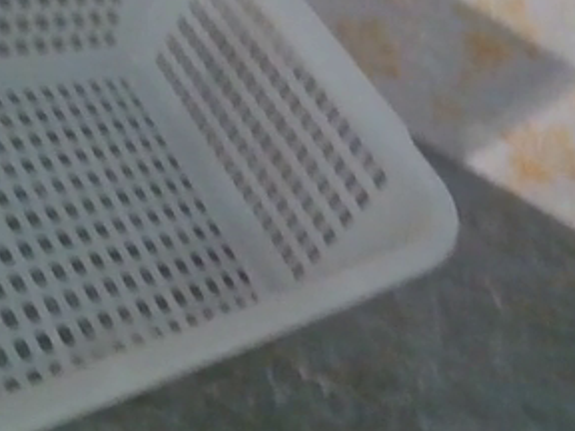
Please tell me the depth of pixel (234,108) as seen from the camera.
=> I'd say 42.6 centimetres.
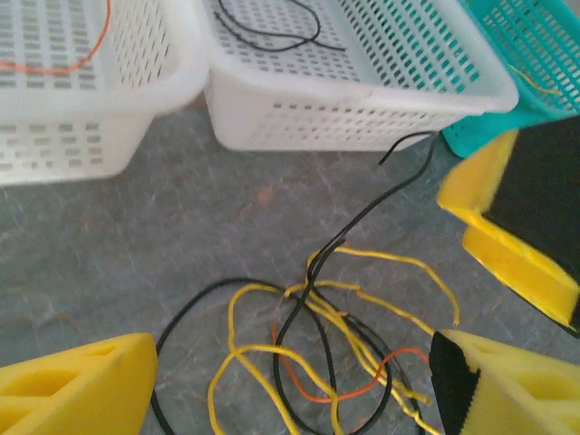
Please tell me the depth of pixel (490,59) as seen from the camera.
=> I'd say 30.0 centimetres.
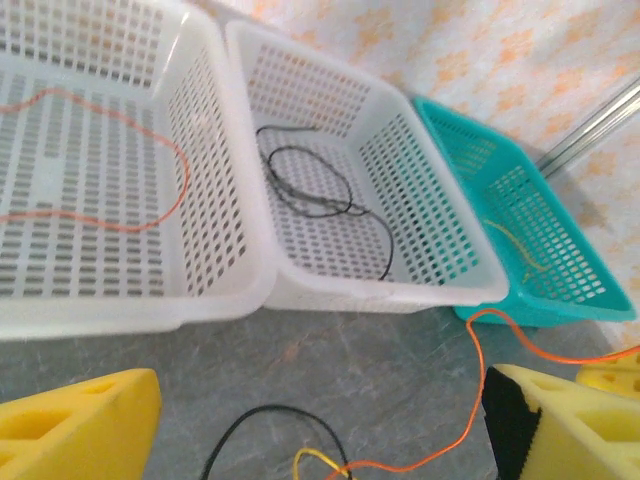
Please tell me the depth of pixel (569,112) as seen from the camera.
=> I'd say 69.1 centimetres.
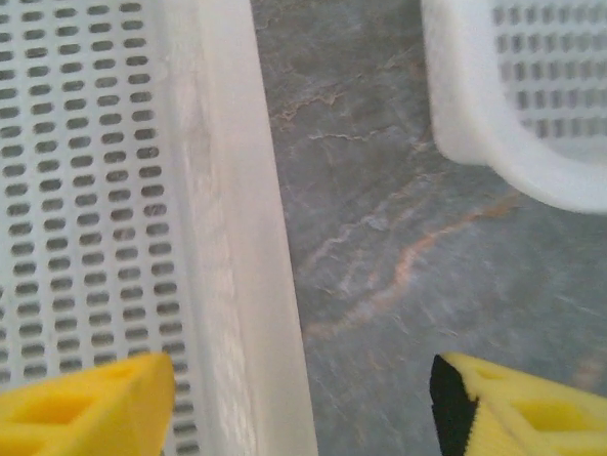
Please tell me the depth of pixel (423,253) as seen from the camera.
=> I'd say 21.0 centimetres.
